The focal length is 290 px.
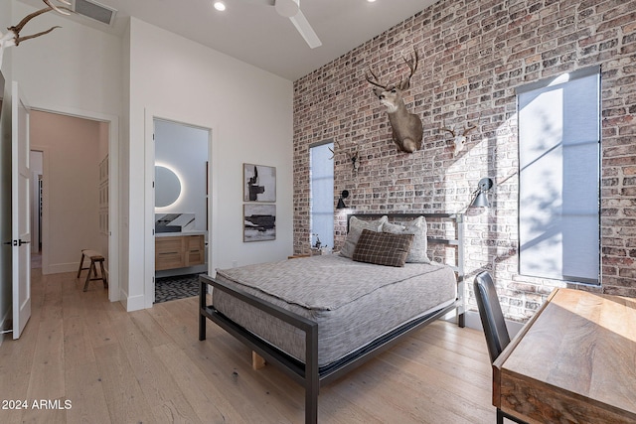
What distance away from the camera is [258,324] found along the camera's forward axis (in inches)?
80.2

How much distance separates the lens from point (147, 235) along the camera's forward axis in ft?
12.1

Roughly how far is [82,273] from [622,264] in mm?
7607

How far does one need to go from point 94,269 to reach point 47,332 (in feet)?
6.63

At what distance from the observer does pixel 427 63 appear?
3.45 metres

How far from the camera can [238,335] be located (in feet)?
7.14

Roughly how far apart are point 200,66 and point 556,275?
490 centimetres

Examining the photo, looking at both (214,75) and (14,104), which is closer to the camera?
(14,104)

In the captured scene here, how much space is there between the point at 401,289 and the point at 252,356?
49.6 inches

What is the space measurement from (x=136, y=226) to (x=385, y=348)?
322 centimetres

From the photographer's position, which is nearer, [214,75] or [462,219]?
[462,219]

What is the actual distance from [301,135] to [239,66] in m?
1.46

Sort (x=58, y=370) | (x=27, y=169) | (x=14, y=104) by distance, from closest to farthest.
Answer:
(x=58, y=370)
(x=14, y=104)
(x=27, y=169)

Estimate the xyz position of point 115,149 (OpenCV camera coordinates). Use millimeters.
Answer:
(-2774, -859, 4020)

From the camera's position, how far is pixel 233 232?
15.0ft

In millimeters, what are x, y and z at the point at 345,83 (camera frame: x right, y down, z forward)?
(412, -1933, 4418)

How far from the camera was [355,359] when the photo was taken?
1.84m

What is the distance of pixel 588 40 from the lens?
2.40 m

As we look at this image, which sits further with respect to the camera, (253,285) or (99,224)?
(99,224)

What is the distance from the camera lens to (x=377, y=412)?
5.79 ft

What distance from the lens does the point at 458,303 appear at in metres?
3.03

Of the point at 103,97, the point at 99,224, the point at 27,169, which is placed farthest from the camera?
the point at 99,224

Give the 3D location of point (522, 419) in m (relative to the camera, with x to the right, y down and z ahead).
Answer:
(0.55, 0.56, 0.80)
